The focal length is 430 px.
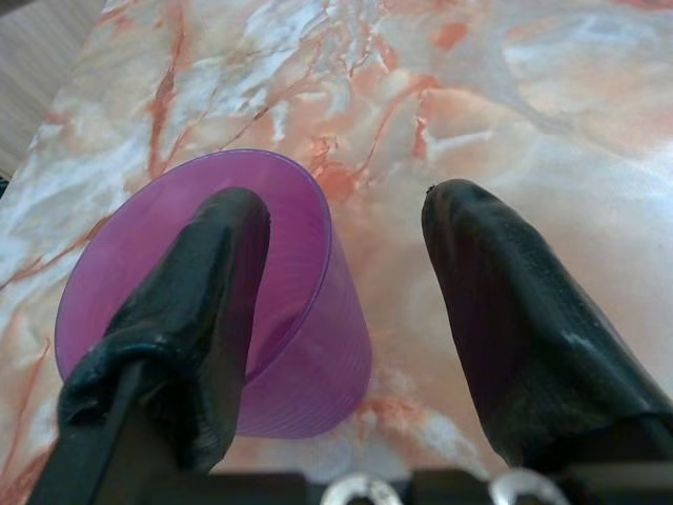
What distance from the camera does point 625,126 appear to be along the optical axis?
18.5 centimetres

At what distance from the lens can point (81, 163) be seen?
0.328m

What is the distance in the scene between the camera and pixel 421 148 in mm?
217

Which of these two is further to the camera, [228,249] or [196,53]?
[196,53]

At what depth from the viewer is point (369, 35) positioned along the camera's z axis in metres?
0.293

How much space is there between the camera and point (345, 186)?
0.220 meters

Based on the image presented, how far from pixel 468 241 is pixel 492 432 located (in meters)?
0.034

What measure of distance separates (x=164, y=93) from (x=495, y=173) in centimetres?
27.7

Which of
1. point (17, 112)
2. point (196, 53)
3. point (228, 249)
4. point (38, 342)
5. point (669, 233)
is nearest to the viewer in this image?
point (228, 249)

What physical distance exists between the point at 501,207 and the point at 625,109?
0.160 metres

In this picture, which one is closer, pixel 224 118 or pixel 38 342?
pixel 38 342

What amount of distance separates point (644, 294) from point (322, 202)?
0.116 meters

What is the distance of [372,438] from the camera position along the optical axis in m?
0.147

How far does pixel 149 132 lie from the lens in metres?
0.319

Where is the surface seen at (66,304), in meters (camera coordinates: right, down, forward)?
(-0.070, 0.015, 0.111)

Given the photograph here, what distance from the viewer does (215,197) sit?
3.41 inches

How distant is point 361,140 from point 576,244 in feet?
0.401

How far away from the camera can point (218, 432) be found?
67 mm

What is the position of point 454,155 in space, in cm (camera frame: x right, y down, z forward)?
(5.9, -4.5, 20.8)

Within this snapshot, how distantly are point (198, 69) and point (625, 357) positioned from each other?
366 mm

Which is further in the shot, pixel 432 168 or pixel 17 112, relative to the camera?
pixel 17 112

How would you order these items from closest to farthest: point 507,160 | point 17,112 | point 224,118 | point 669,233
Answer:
1. point 669,233
2. point 507,160
3. point 224,118
4. point 17,112

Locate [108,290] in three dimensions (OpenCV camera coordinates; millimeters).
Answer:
(-64, 12, 120)
